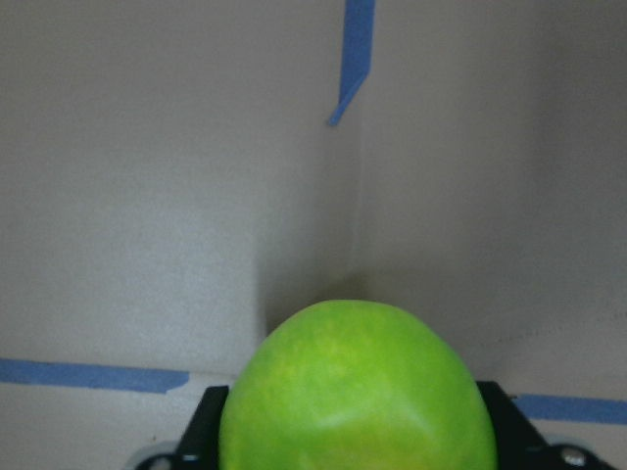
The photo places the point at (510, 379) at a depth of 16.9 centimetres.
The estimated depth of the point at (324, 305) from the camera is 16.5 centimetres.
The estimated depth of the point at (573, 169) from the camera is 15.7 centimetres.
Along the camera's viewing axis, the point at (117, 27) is 15.8 centimetres out.
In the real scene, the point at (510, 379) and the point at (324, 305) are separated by 7.5 centimetres, point to point.
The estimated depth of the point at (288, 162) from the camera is 16.2 centimetres.
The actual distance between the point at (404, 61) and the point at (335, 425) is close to 12.0 centimetres.
